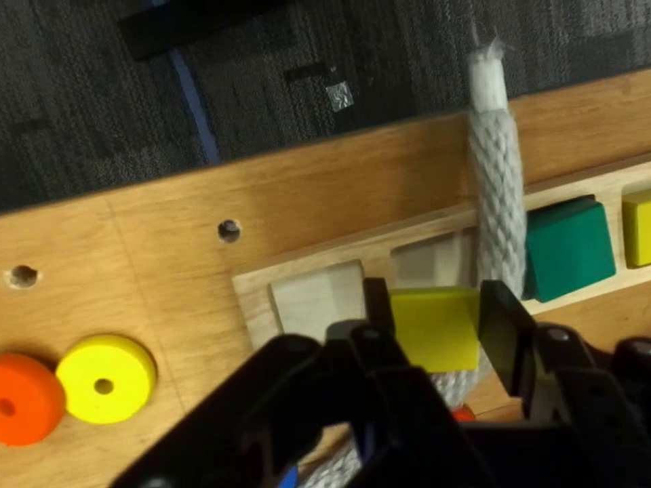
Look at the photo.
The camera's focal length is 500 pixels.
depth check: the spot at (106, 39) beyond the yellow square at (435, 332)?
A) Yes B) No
A
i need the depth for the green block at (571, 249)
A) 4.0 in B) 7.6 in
B
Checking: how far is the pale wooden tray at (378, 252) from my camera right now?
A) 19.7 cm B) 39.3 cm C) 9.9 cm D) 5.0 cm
A
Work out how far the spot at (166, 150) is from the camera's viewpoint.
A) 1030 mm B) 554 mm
A
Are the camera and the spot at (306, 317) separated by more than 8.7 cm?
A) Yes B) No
A
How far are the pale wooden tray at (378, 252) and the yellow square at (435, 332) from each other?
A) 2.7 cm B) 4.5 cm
B
